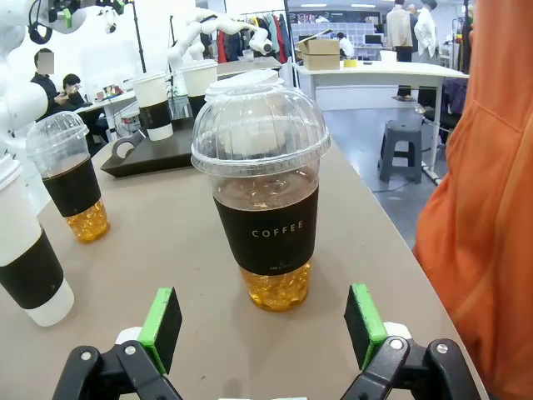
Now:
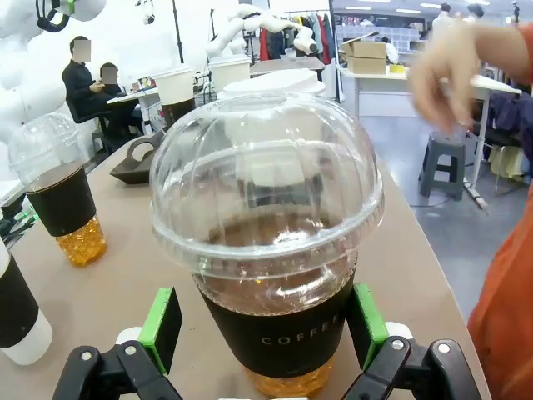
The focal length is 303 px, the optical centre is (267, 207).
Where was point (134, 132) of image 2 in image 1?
[98, 142]
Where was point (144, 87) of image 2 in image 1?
[109, 96]
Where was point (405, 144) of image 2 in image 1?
[364, 135]
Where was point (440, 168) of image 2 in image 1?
[397, 155]
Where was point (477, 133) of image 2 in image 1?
[432, 119]
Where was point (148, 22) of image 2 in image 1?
[110, 31]
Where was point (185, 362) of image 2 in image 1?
[193, 294]
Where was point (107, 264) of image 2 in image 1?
[111, 239]
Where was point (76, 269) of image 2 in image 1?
[85, 245]
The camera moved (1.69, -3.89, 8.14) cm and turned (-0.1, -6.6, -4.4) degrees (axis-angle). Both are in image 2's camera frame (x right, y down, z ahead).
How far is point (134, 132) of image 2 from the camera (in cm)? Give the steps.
Same point in image 1: (98, 142)
Lens distortion: too large to triangulate
Depth ≈ 333.8 cm
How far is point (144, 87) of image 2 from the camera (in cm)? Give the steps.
Same point in image 1: (109, 96)
Lens distortion: too large to triangulate
Depth ≈ 209.0 cm
